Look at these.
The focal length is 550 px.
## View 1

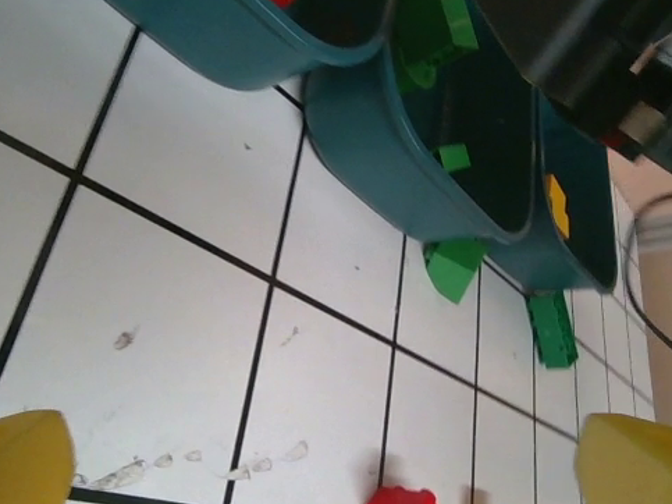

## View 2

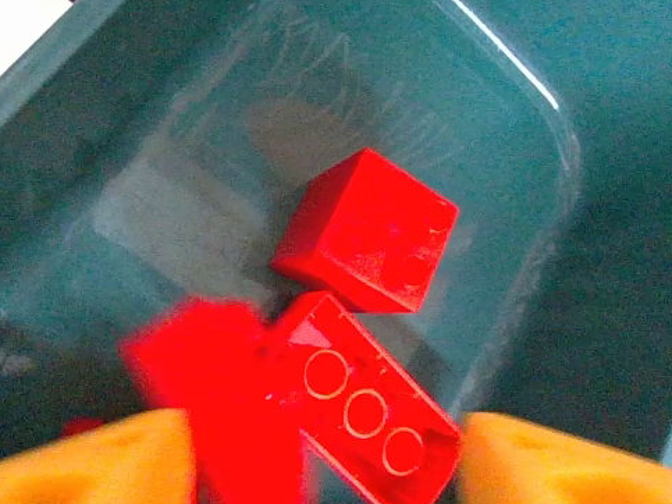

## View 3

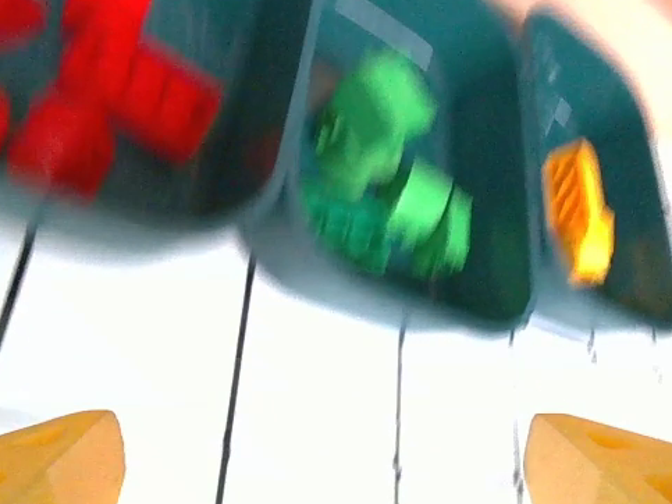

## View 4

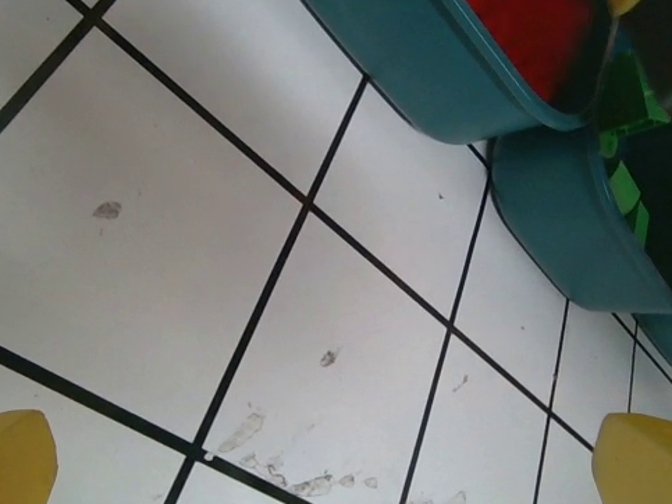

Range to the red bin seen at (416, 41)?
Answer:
Roughly 214 millimeters.
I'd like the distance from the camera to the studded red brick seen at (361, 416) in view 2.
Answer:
Roughly 152 millimeters.
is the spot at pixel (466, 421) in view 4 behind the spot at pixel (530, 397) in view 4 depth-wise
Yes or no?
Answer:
No.
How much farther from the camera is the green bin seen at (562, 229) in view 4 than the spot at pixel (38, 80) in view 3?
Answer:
52 millimeters.
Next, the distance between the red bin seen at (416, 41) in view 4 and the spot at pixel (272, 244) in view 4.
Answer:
Roughly 97 millimeters.
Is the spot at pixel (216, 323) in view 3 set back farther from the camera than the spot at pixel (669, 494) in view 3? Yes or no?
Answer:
Yes.
